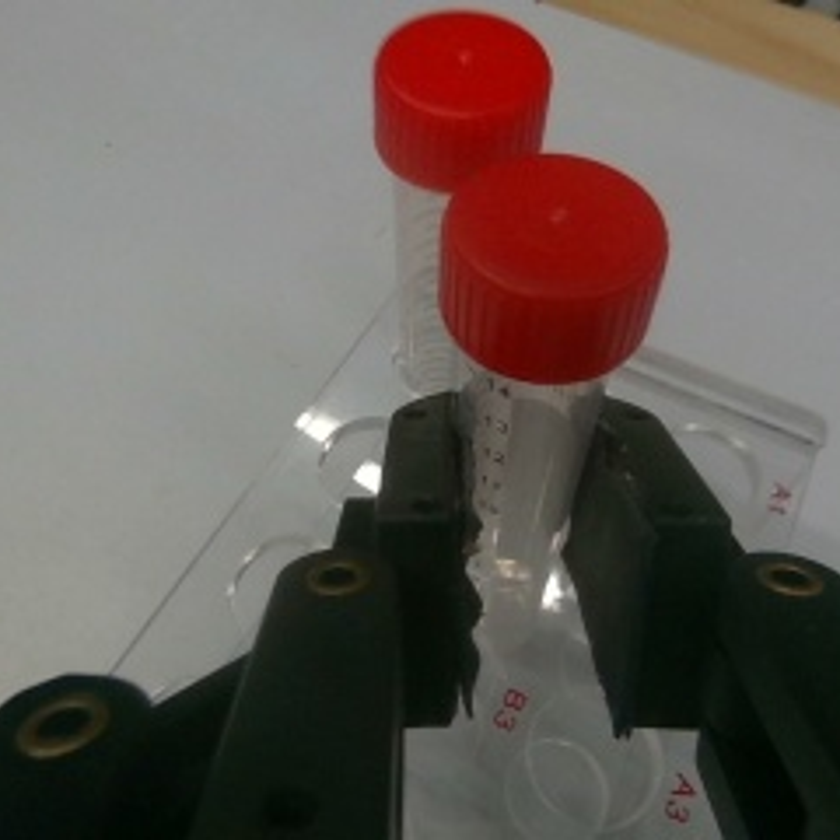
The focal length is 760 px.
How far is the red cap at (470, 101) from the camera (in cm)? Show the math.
Real size ≈ 1.9 cm
Opposite edges: (376, 101), (547, 101)
Size in the image = 547 - 376 = 171 px
Depth = focal length · real size / size in the image = 760 · 1.9 / 171 = 8.4 cm
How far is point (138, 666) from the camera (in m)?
0.17
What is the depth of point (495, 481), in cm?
8.2
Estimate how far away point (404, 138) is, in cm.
8.7
